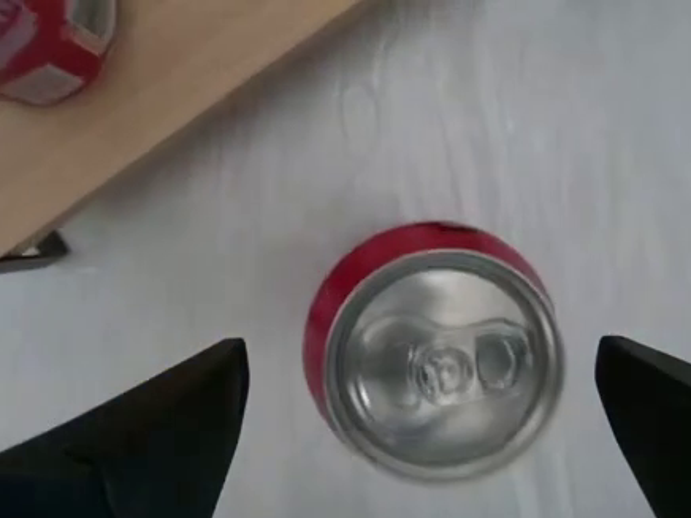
<question>Pushing it away from the image centre, which direction does the red Coca-Cola can at x=19, y=49 go: left or right?</question>
<answer>left</answer>
<question>Sweeping across the image from its left edge, which of the red Coca-Cola can at x=19, y=49 or the red cola can at x=435, y=355 would the gripper draw level with first?</question>
<answer>the red Coca-Cola can</answer>
<question>Sweeping upward from the bottom border of the picture, would the red Coca-Cola can at x=19, y=49 be reached before the red cola can at x=435, y=355?</question>
<answer>no</answer>
<question>If y coordinates were measured upward from the bottom edge of the photo, which of the red Coca-Cola can at x=19, y=49 or the red cola can at x=435, y=355 would have the larger y?</question>
<answer>the red Coca-Cola can</answer>
